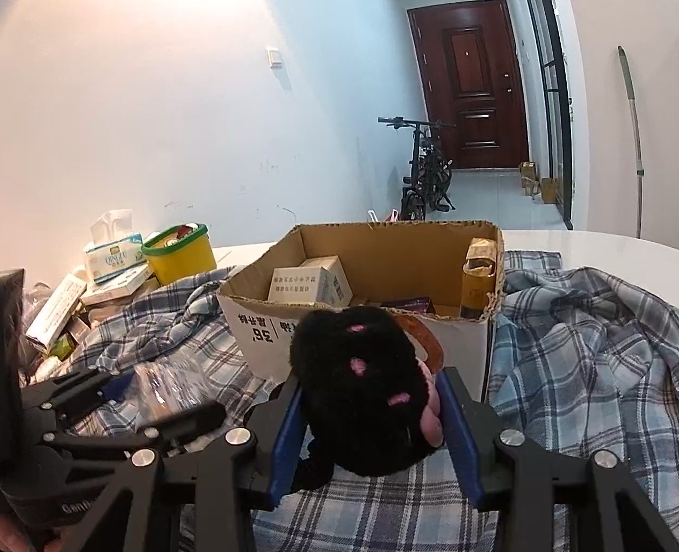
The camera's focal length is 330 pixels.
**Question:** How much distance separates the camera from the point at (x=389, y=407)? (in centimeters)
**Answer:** 9.2 cm

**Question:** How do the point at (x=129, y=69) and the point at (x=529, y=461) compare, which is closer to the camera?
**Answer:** the point at (x=529, y=461)

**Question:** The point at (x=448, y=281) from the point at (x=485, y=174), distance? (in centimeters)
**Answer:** 380.6 cm

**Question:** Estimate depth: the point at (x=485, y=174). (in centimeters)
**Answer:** 351.7 cm

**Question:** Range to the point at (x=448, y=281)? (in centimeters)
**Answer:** 29.1 cm

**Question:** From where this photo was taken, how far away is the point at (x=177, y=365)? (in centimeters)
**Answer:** 18.9 cm

